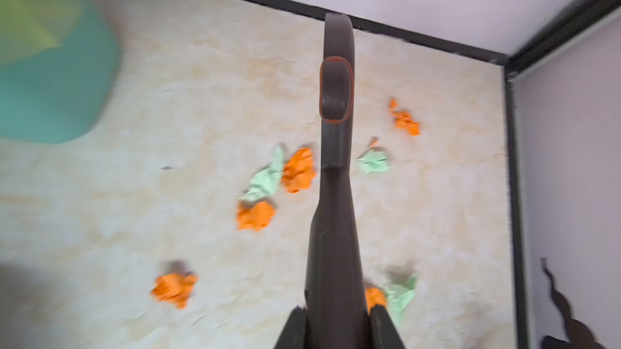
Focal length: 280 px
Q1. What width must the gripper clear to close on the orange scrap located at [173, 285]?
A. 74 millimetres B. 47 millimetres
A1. B. 47 millimetres

